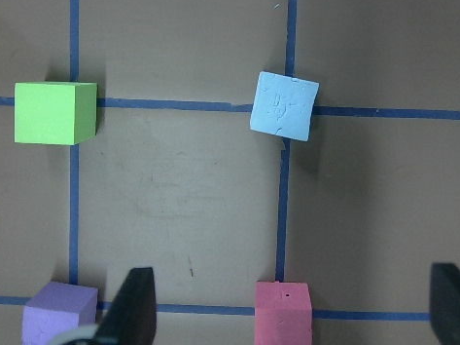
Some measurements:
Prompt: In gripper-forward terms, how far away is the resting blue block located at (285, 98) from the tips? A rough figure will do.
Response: 30 cm

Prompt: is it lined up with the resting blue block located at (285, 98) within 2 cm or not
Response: no

